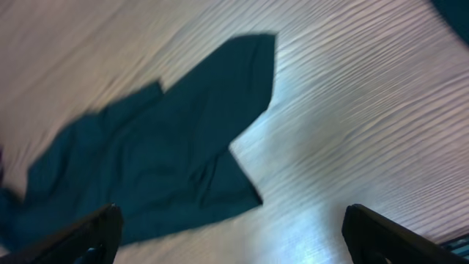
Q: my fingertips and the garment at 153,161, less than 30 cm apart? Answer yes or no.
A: no
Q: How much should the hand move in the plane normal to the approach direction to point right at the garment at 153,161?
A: 14.3 cm to the left, 15.4 cm down
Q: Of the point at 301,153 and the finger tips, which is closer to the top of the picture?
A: the point at 301,153
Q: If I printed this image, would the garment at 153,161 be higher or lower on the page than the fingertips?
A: higher
